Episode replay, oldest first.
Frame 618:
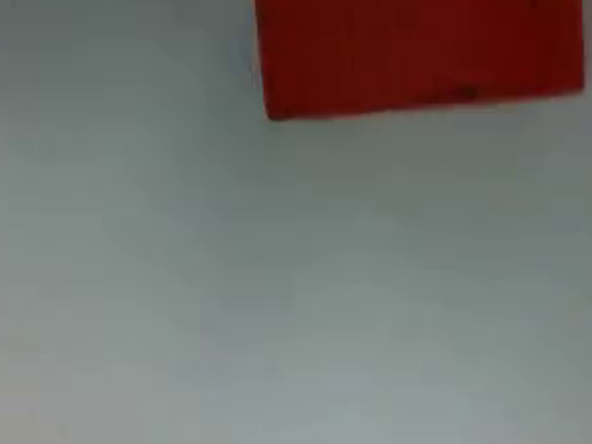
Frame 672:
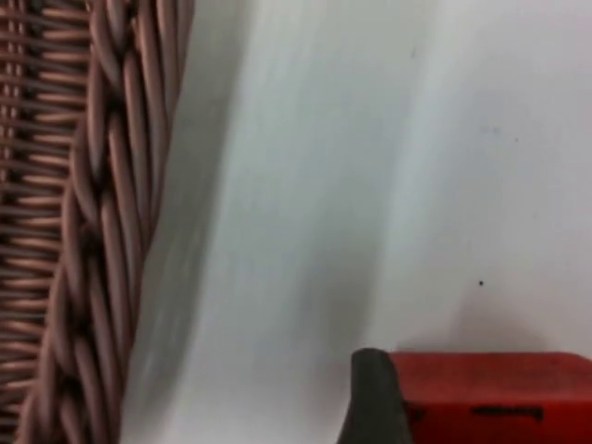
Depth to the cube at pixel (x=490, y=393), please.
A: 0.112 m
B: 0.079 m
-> A
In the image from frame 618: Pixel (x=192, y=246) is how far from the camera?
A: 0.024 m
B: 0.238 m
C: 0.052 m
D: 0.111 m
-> B
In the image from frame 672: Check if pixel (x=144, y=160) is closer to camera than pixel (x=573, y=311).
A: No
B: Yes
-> B
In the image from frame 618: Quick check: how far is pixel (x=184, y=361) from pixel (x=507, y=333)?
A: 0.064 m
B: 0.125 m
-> A
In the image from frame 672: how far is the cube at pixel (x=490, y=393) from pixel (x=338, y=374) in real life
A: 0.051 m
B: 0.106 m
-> A
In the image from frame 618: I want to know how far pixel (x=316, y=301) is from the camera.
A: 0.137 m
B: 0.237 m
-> B
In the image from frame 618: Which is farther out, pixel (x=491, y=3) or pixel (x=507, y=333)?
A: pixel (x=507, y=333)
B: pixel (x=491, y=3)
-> A
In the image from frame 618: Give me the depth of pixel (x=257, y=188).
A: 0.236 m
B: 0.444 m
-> A
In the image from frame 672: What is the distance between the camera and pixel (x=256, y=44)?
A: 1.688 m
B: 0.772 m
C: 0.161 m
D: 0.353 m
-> C
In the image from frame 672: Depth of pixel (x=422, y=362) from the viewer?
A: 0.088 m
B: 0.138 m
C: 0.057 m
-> B
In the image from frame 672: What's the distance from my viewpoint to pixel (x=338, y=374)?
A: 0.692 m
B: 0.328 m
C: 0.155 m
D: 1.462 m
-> C
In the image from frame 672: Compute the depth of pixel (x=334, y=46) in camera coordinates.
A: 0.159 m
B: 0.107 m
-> A
